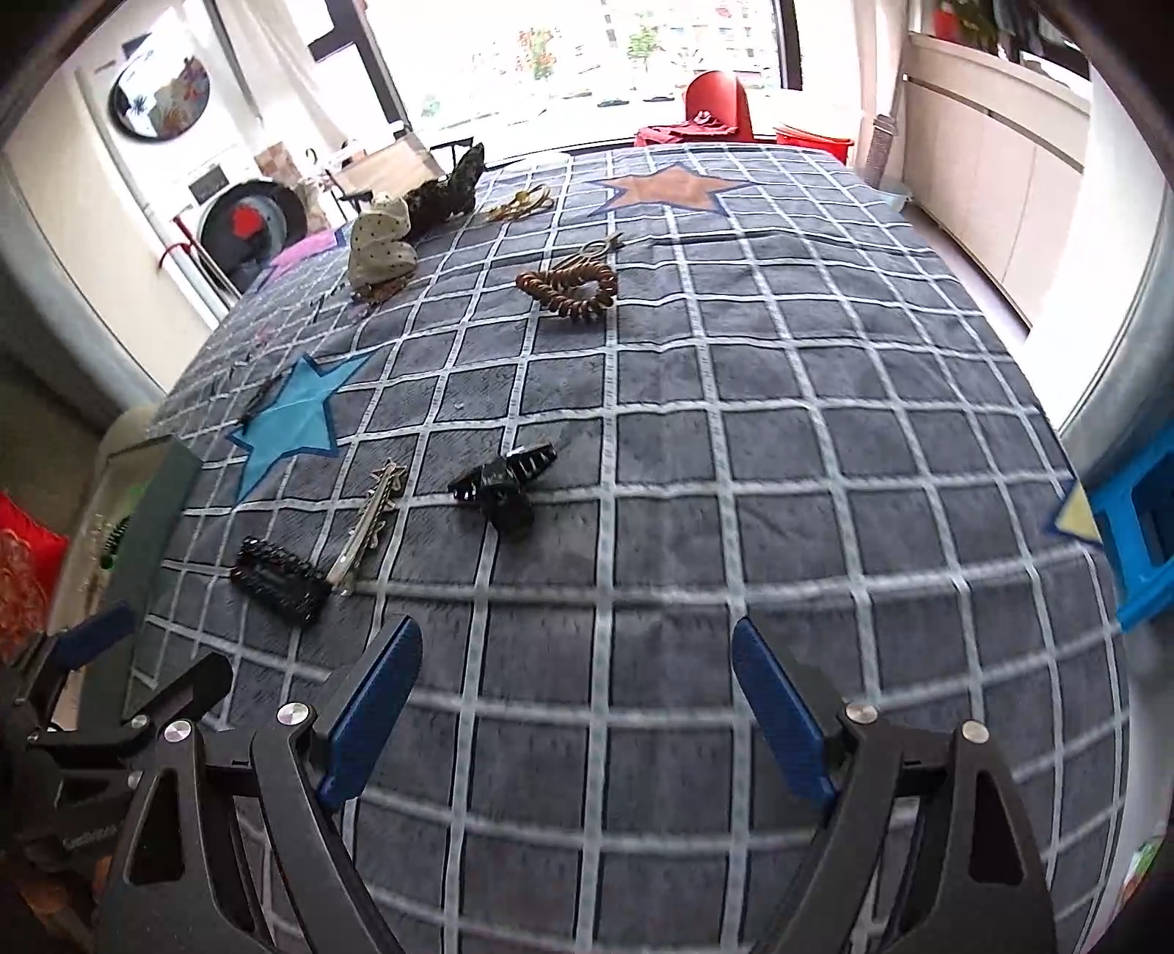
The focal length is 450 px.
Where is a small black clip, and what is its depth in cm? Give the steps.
Location: (491, 485)
Opposite edges: (495, 457), (529, 525)
Size in pixels = √((529 − 495)² + (525 − 457)²) = 76 px
Physical size ≈ 2.8 cm
Distance = focal length × physical size / size in pixels = 450 × 2.8 / 76 = 16.6 cm
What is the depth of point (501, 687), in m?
0.136
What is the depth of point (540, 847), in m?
0.106
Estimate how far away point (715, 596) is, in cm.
13.7
